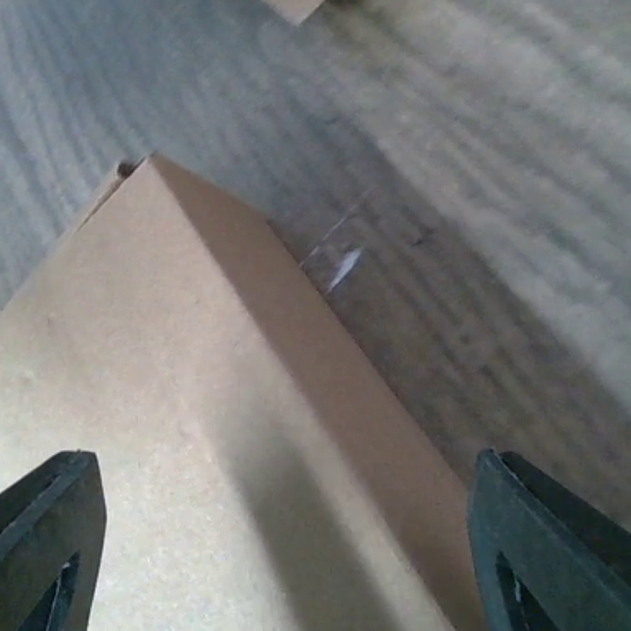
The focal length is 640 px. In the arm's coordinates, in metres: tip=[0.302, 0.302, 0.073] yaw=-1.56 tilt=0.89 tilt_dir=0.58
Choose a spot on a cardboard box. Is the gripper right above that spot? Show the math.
Cardboard box: at (288, 516)
Spot straight below the gripper: (311, 486)
Gap right in the picture: about -0.005 m
Gap up in the picture: about -0.005 m
Picture right, in the arm's axes = (cos(yaw), sin(yaw)) = (cos(-1.56), sin(-1.56)) = (0.011, -1.000)
Picture up, in the arm's axes = (-sin(yaw), cos(yaw)) = (1.000, 0.011)
Move = gap right * picture right + gap up * picture up = -0.005 * (0.011, -1.000) + (-0.005) * (1.000, 0.011) = (-0.005, 0.005) m
Target = tip + move = (0.302, 0.302) + (-0.005, 0.005) = (0.297, 0.307) m
Distance to move = sqrt((-0.005)^2 + 0.005^2) = 0.007 m
Lined up (within 0.02 m)? 0.007 < 0.02, so yes
